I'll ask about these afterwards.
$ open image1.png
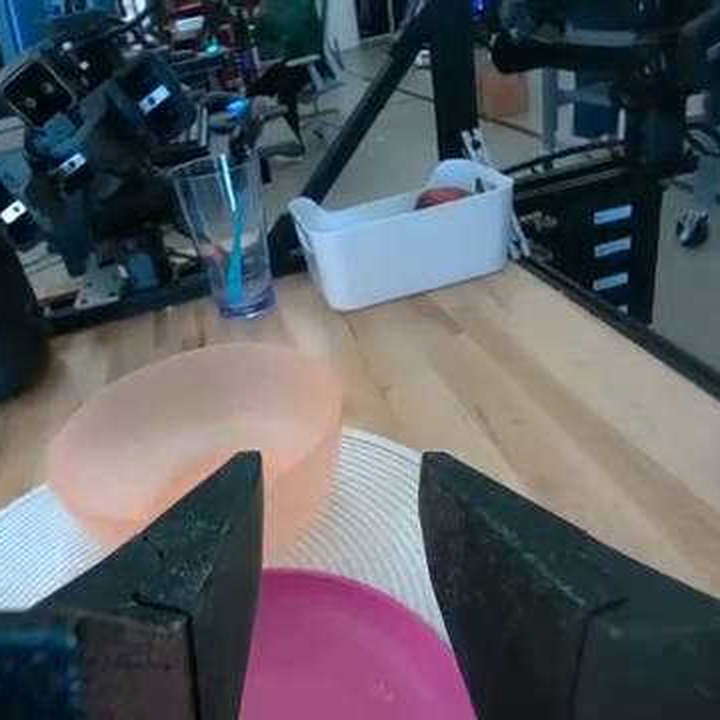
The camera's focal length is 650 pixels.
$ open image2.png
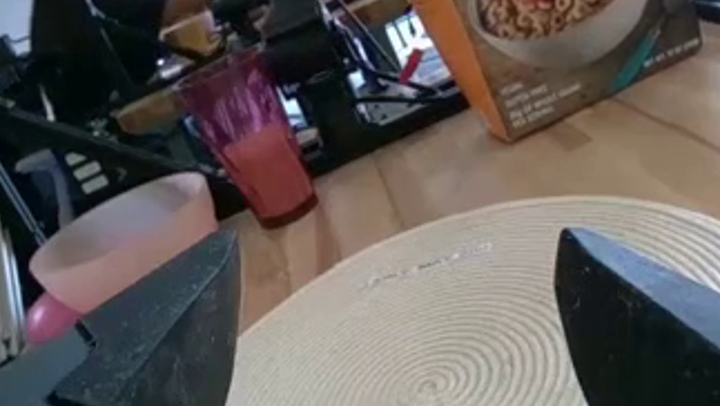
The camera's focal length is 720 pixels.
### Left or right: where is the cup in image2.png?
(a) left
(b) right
(a)

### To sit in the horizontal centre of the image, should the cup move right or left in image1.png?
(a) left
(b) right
(b)

